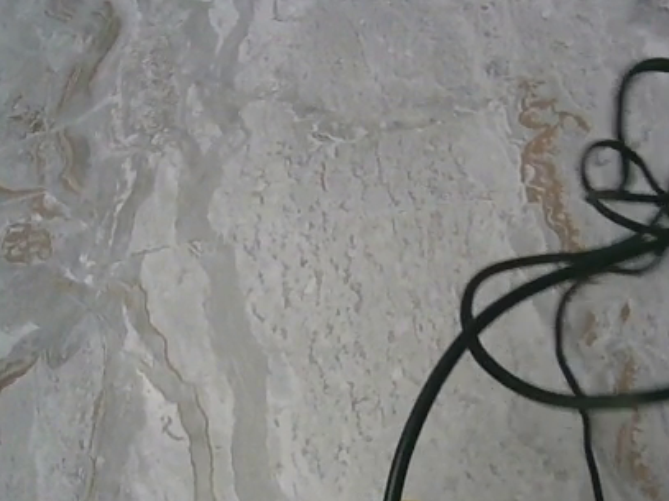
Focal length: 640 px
What's the distance from my viewpoint to pixel [178, 352]? Reply in plain English.
The distance from the camera to pixel [178, 352] is 0.19 metres.
Pixel [543, 445] is how far from the camera? Reply in plain English.
In this image, the depth of pixel [543, 445] is roughly 0.15 metres.
How far into the scene is pixel [656, 150], counting from the camera? Reply in plain English.
Pixel [656, 150] has a depth from the camera of 0.17 metres.
Give the depth of pixel [549, 258] relative to the camera. Reply in plain English.
The z-distance from the camera to pixel [549, 258] is 0.17 metres.
Which is more close to camera, pixel [36, 94] or pixel [308, 385]? Reply in plain English.
Checking pixel [36, 94] against pixel [308, 385], the one with less depth is pixel [308, 385].
depth from camera for pixel [355, 171]
Reply in plain English.
Pixel [355, 171] lies at roughly 0.20 metres from the camera.
Not the pixel distance, the real one: how far is pixel [549, 258] from pixel [656, 150]? Reply in plain English.
Pixel [549, 258] and pixel [656, 150] are 0.04 metres apart.
